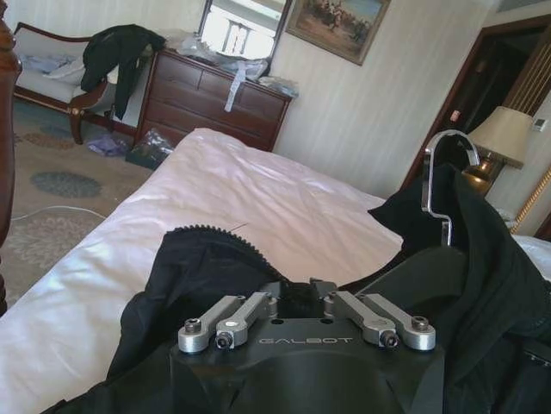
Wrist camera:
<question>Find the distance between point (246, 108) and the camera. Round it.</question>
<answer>2.9 m</answer>
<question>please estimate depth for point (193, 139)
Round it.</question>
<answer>1.3 m</answer>
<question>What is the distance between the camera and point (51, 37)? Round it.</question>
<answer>2.9 m</answer>
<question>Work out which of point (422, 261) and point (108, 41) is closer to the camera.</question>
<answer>point (422, 261)</answer>
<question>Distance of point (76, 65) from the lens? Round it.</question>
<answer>2.5 m</answer>
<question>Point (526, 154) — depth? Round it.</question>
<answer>2.4 m</answer>
